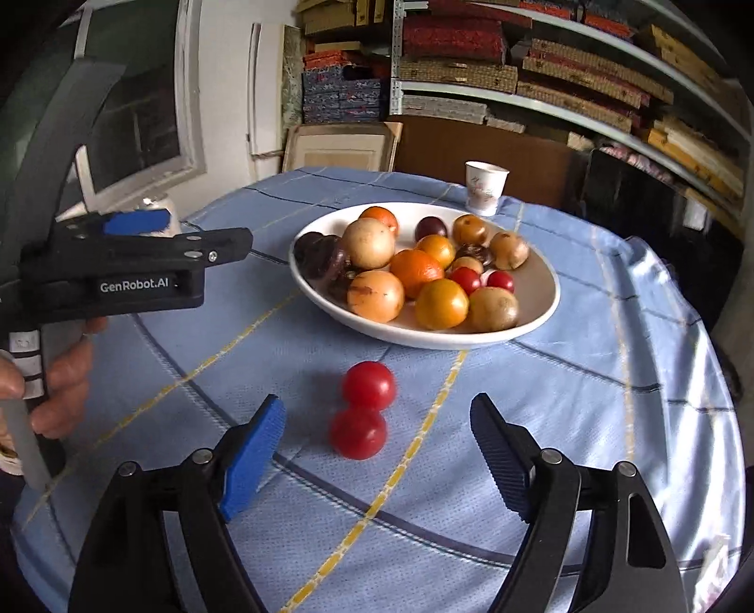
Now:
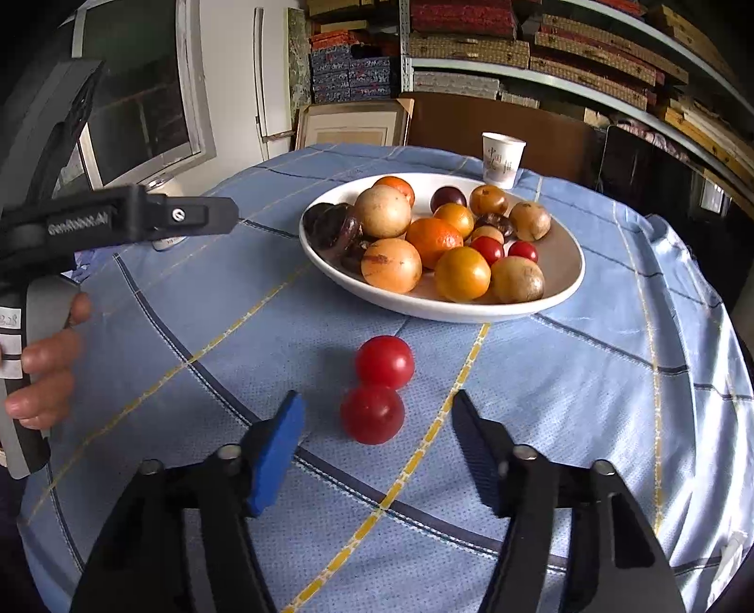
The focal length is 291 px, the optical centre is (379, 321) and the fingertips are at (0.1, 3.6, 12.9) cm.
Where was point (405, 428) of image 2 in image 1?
[387, 446]
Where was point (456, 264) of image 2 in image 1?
[436, 296]
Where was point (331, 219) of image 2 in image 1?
[320, 249]
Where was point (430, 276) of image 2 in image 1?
[411, 305]
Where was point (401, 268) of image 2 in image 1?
[385, 299]
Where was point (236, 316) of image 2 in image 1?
[228, 338]
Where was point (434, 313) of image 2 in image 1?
[415, 341]
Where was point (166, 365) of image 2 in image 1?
[160, 383]
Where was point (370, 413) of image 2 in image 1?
[355, 432]
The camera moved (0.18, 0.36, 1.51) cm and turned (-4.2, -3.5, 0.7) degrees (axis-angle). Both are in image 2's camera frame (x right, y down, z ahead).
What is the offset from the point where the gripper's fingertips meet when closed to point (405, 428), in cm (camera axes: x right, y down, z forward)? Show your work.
In image 1: (387, 446)
Lens distortion: small
Without the rotation = (387, 446) rotated by (4.2, 3.5, -0.7) degrees = (406, 422)
Parallax in y = 422 − 428 = -6 px, too small to triangulate
Depth by eye ≈ 14.5 cm
Right of the camera ≈ 1.4 cm
Down from the camera ≈ 5.6 cm
Offset = (right, down, depth) − fingertips = (1.4, 5.6, 14.5) − (0.1, 3.6, 12.9) = (1.3, 2.0, 1.6) cm
Would closing now pinch that exact spot? no
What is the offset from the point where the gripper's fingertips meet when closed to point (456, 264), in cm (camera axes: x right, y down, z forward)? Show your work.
In image 1: (436, 296)
Lens distortion: small
Without the rotation = (436, 296) rotated by (4.2, 3.5, -0.7) degrees = (455, 273)
Parallax in y = 273 − 264 = 9 px, too small to triangulate
Depth by eye ≈ 17.7 cm
Right of the camera ≈ 4.9 cm
Down from the camera ≈ -3.6 cm
Offset = (right, down, depth) − fingertips = (4.9, -3.6, 17.7) − (0.1, 3.6, 12.9) = (4.8, -7.2, 4.8) cm
Would closing now pinch that exact spot? no
